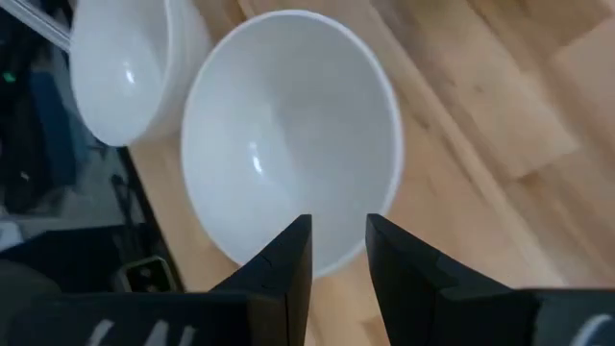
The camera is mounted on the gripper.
I need the distance between the fingertips and the white bowl located at (293, 147). approximately 154 millimeters
